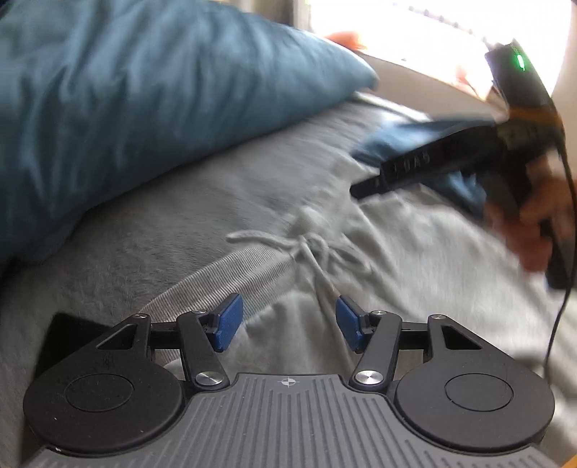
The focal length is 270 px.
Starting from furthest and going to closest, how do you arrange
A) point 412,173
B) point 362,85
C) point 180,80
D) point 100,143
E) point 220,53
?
point 362,85
point 220,53
point 180,80
point 100,143
point 412,173

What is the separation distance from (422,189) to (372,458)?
1.265ft

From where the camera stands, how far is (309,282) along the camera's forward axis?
206 mm

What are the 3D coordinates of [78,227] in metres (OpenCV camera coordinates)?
(-0.226, -0.009, 0.223)

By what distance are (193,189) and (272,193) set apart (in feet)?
0.298

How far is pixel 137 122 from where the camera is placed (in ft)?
0.653

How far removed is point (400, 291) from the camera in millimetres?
222

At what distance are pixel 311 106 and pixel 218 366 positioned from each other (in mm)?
485

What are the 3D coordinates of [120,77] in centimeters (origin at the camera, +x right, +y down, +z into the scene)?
(-14.6, -13.6, 16.8)

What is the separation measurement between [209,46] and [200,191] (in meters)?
0.181

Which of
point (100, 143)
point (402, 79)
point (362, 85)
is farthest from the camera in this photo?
point (402, 79)

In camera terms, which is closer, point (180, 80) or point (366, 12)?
point (180, 80)

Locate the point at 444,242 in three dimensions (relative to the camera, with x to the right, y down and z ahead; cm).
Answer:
(17.6, 0.7, 27.4)

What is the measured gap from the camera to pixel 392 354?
7.2 centimetres

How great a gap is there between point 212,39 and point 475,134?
31.1 cm

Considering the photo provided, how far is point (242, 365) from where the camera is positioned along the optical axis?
0.520 feet

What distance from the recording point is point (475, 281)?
0.238 meters

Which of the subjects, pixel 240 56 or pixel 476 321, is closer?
pixel 476 321

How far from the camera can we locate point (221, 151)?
0.357 m

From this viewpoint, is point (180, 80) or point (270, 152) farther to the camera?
point (270, 152)

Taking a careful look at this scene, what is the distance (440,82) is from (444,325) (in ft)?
5.033

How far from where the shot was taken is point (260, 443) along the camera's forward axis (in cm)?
4.1

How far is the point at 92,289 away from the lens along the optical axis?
0.596ft
